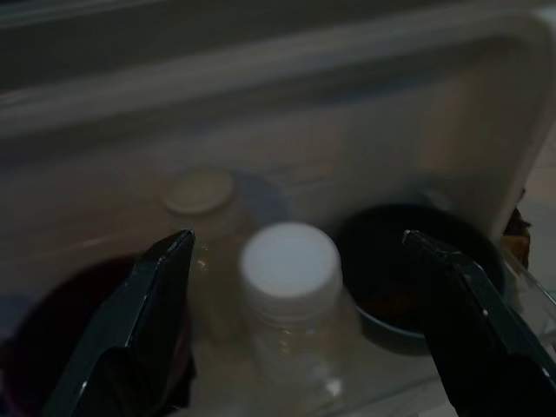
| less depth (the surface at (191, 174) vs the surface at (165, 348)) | The surface at (165, 348) |
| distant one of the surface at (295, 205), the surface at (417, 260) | The surface at (295, 205) |
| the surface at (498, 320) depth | 66 mm |
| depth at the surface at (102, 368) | 61 mm |
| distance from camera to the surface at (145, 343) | 68 mm |
